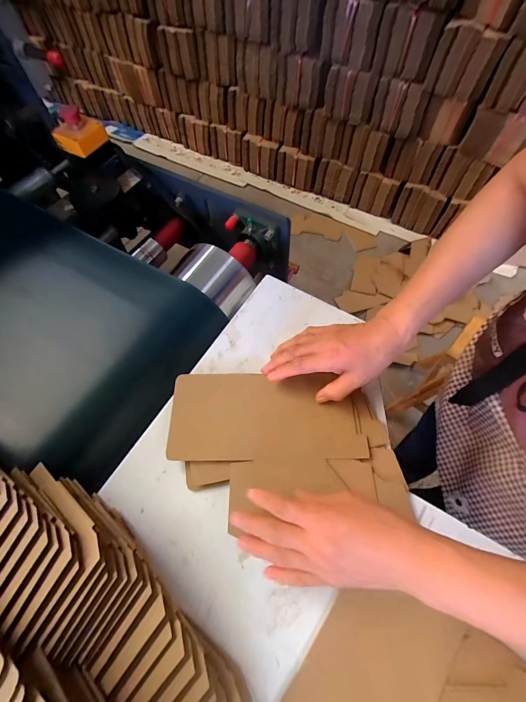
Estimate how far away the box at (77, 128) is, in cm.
58.6
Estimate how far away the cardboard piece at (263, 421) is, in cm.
40.0
